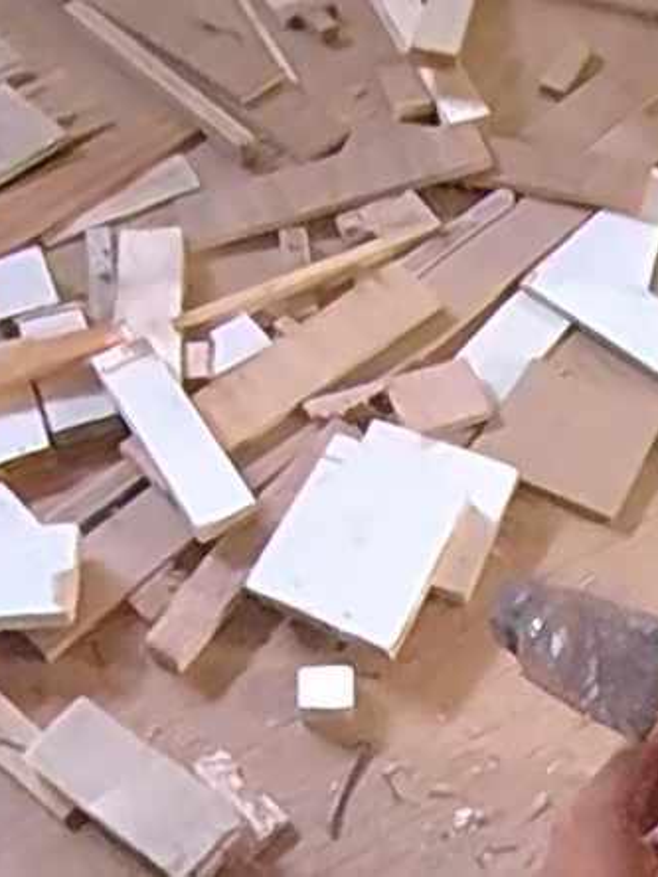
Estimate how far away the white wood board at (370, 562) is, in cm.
74.4
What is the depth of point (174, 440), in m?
0.772
